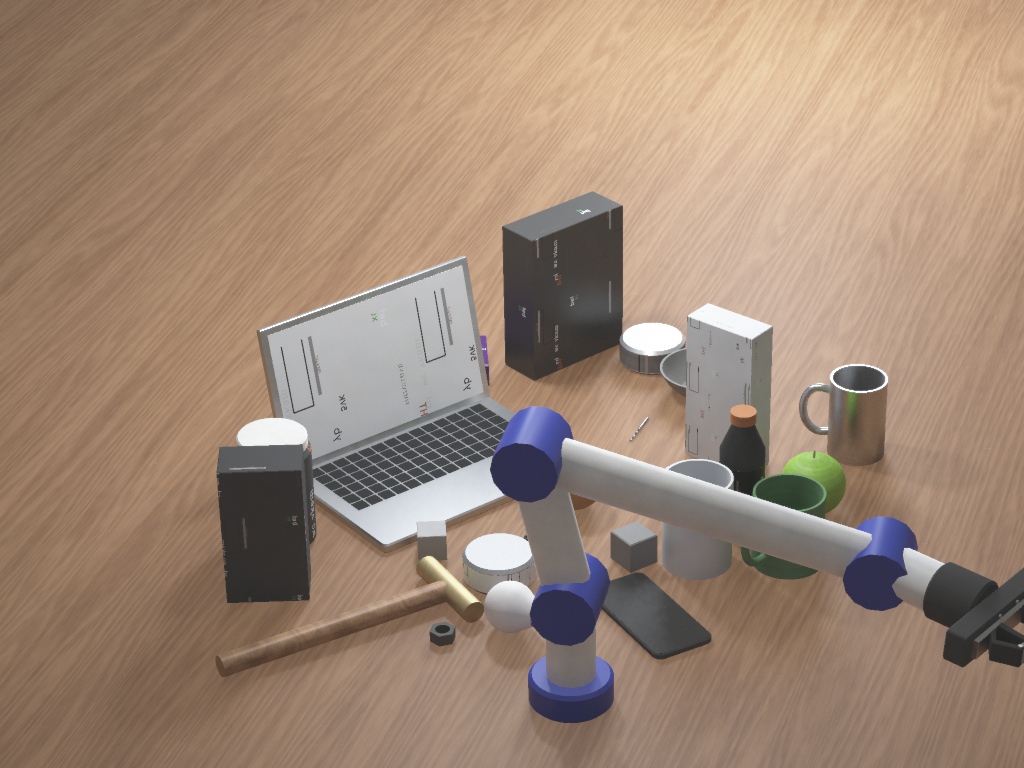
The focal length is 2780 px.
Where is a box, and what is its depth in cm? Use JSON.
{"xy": [725, 377], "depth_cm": 332.3}
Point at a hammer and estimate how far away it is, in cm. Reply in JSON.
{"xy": [359, 619], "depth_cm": 308.1}
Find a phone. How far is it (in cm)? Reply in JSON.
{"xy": [653, 617], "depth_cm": 309.6}
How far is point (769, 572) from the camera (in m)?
3.175
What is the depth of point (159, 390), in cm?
358.1
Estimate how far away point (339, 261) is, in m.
3.891
